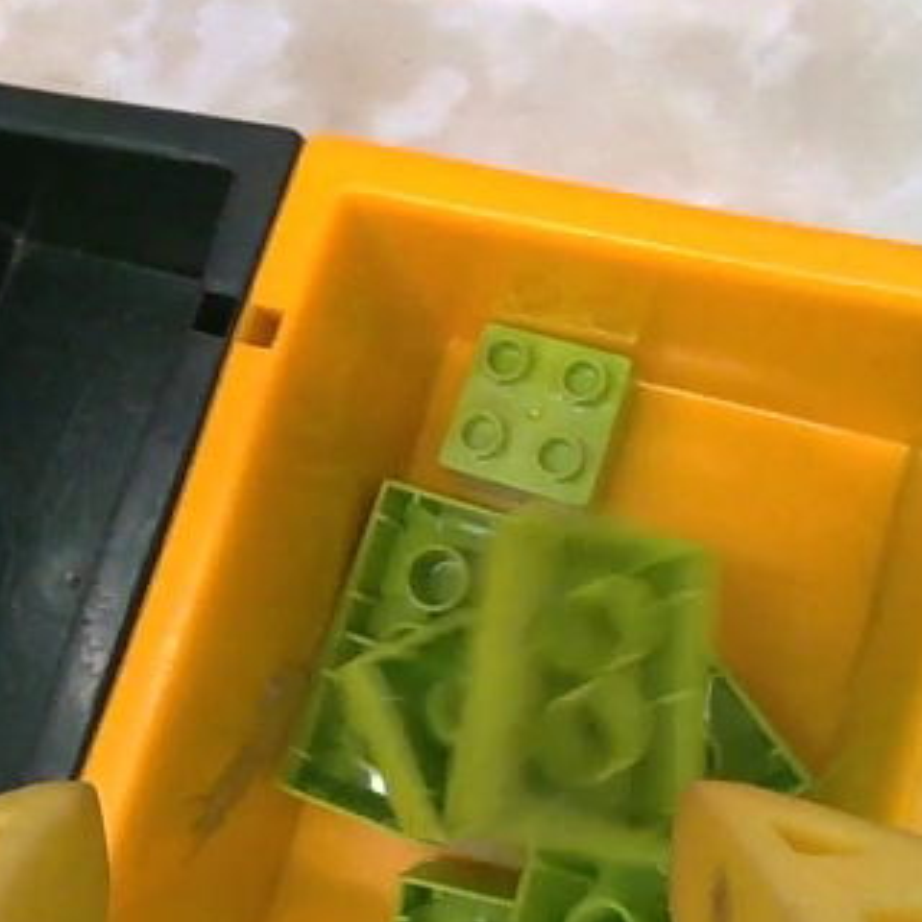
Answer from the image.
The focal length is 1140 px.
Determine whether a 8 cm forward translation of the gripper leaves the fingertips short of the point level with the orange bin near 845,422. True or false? True
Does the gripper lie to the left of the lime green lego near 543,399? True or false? True
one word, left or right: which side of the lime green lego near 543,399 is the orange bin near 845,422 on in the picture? Right
